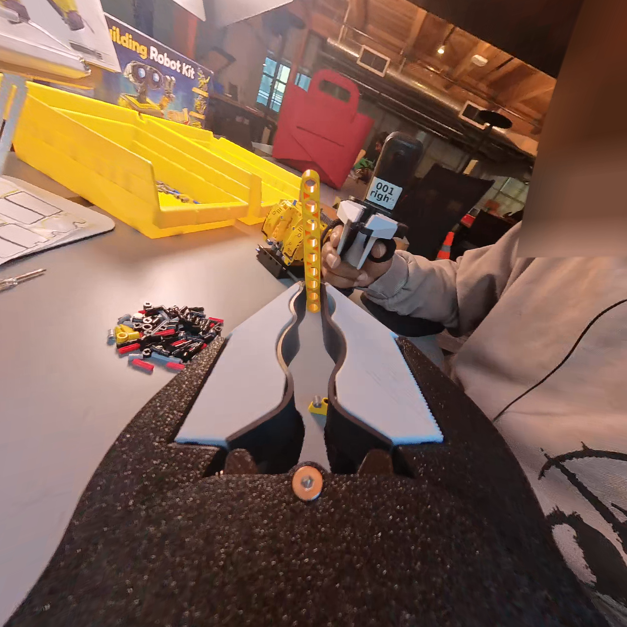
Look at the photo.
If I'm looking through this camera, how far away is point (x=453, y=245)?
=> 3.29 m.
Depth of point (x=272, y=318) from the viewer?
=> 0.11 m.
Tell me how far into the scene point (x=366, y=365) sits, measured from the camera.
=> 0.08 m.
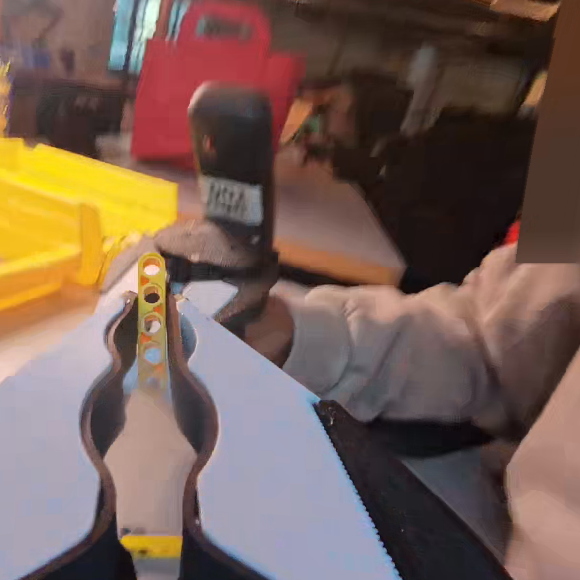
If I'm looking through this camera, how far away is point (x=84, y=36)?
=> 4.20 m.
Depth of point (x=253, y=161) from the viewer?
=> 0.31 m.
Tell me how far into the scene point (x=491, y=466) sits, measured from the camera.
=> 0.48 m.
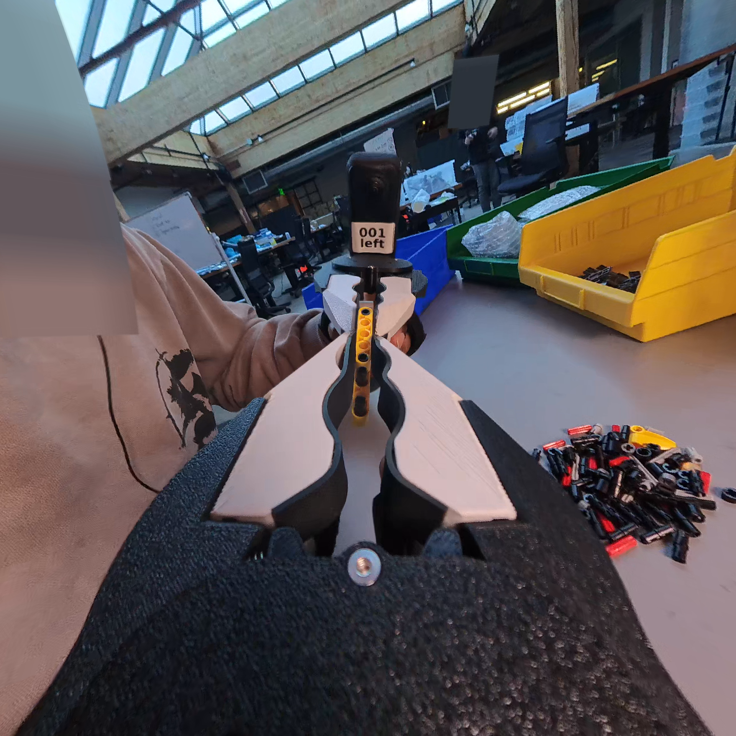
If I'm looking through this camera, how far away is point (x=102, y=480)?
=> 0.22 m.
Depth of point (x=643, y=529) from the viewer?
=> 0.17 m.
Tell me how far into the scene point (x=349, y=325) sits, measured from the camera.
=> 0.18 m.
